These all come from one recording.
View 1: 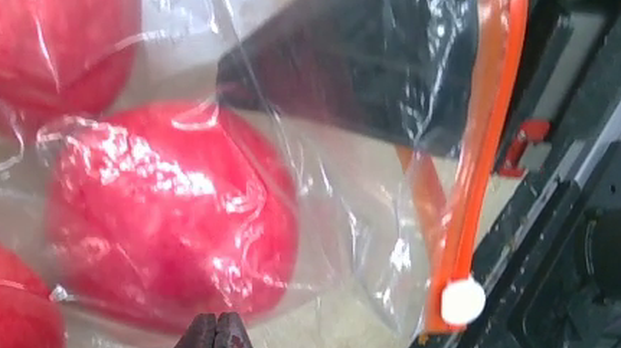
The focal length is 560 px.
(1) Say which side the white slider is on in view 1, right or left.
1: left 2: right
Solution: 2: right
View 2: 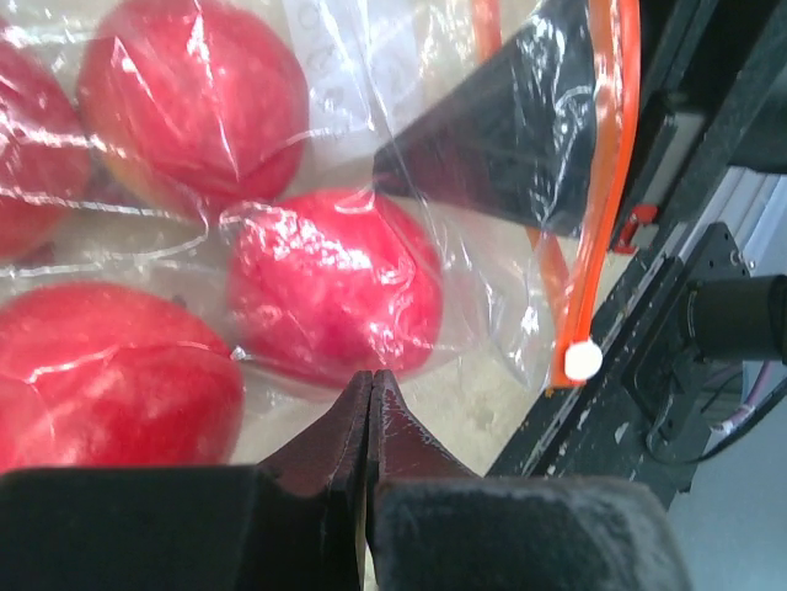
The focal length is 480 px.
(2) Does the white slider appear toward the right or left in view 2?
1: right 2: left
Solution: 1: right
